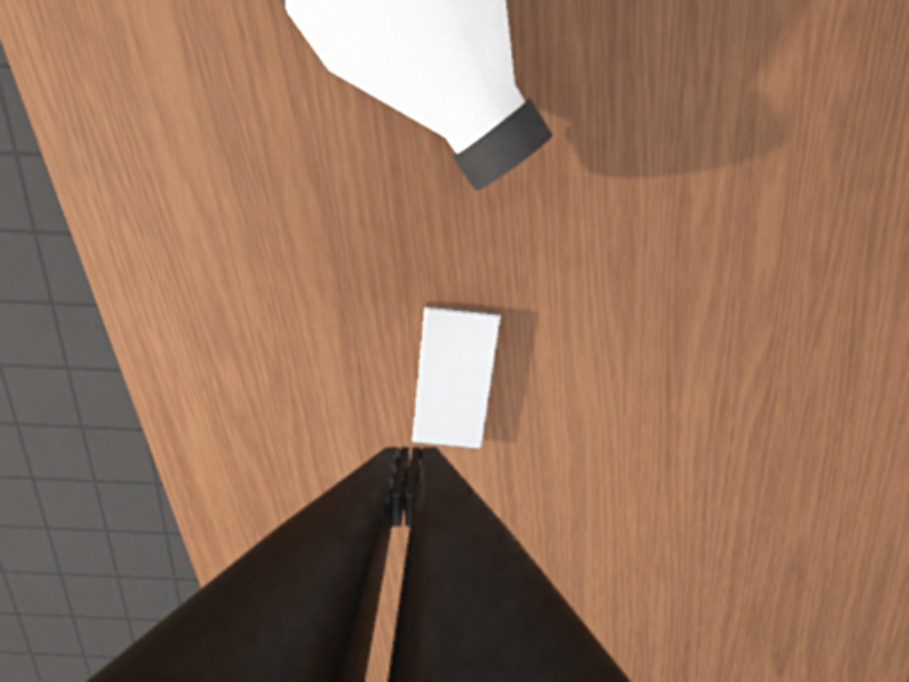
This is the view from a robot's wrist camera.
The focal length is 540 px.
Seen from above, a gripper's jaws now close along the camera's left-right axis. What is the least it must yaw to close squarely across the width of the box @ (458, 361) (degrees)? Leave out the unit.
4
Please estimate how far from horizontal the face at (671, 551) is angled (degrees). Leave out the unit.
0
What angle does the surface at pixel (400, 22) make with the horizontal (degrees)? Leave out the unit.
29
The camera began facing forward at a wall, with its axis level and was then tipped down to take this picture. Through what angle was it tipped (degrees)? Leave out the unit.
69
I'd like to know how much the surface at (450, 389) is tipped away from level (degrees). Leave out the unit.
0
